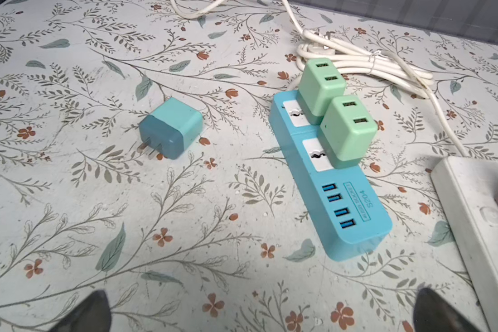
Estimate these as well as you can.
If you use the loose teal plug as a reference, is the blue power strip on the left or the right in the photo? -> Right.
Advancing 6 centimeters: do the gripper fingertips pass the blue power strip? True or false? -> False.
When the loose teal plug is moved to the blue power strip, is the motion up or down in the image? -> Down.
